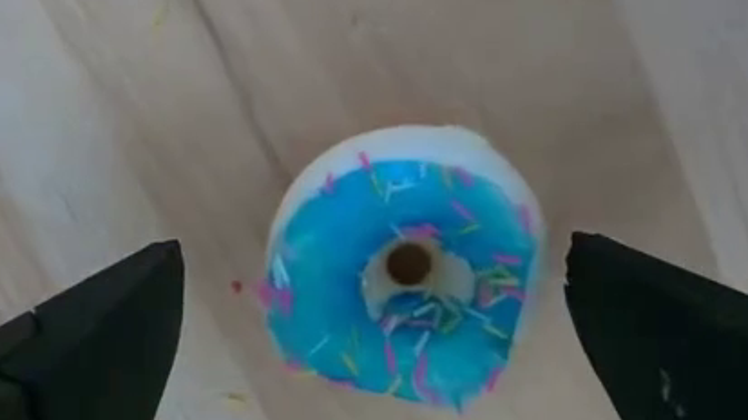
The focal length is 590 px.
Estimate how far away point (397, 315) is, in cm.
9.9
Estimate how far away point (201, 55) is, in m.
0.109
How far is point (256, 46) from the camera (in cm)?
10.8
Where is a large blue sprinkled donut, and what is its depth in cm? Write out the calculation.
Pixel: (366, 214)
Edge pixels: (373, 392), (430, 126)
Size in pixels = √((430 - 373)² + (392 - 126)²) = 272 px
Physical size ≈ 4.6 cm
Distance = focal length × physical size / size in pixels = 590 × 4.6 / 272 = 10.0 cm
